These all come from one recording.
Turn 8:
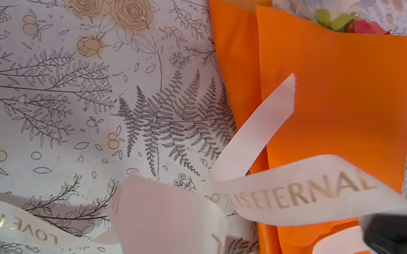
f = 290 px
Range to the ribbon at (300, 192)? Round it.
approximately 13 centimeters

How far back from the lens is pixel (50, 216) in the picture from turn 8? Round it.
approximately 22 centimeters

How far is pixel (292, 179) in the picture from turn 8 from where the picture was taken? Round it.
approximately 13 centimeters

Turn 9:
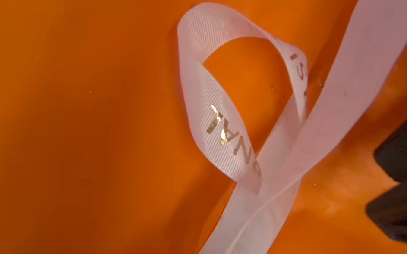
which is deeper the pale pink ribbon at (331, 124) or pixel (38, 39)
pixel (38, 39)

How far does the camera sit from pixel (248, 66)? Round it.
approximately 14 centimeters

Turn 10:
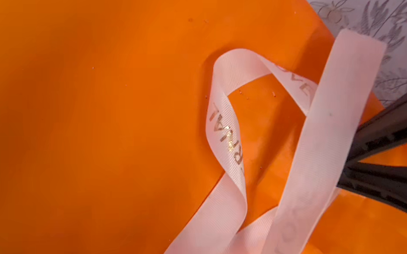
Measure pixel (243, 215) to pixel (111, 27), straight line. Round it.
approximately 14 centimeters

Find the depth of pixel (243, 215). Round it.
approximately 17 centimeters

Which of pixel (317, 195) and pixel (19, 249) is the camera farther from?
pixel (19, 249)

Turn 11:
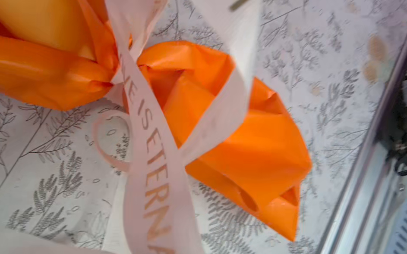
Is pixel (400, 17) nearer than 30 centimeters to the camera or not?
no

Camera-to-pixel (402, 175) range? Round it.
approximately 36 centimeters

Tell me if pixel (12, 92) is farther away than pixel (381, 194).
no

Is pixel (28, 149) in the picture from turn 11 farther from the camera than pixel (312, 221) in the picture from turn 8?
yes

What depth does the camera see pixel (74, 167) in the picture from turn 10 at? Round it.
approximately 18 centimeters

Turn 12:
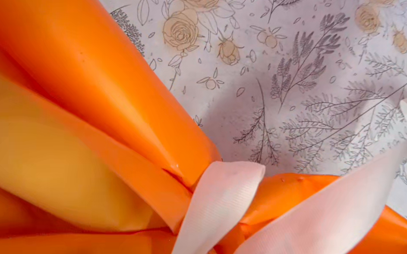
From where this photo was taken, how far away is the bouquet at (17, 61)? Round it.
approximately 10 centimeters

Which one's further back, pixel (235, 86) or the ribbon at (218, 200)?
pixel (235, 86)

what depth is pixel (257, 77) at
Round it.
approximately 23 centimeters

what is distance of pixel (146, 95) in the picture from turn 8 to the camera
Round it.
approximately 27 centimeters

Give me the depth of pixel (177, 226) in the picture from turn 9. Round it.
approximately 14 centimeters

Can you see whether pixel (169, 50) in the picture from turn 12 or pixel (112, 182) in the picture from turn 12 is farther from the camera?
pixel (169, 50) in the picture from turn 12

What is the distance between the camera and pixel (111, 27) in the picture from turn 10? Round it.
approximately 19 centimeters

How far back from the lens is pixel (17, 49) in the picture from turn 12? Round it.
approximately 10 centimeters

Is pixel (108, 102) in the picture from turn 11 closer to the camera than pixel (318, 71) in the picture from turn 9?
no

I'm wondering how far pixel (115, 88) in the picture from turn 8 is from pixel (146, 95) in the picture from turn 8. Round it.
approximately 3 centimeters

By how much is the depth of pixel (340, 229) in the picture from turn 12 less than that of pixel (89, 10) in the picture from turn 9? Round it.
4 centimeters

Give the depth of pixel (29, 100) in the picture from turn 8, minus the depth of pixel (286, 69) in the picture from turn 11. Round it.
-11 centimeters

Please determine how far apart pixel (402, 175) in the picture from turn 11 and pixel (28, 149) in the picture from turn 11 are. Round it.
approximately 42 centimeters

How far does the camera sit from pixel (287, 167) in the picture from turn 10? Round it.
approximately 18 centimeters

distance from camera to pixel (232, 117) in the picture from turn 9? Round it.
approximately 12 centimeters

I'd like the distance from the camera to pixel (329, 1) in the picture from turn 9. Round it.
approximately 13 centimeters

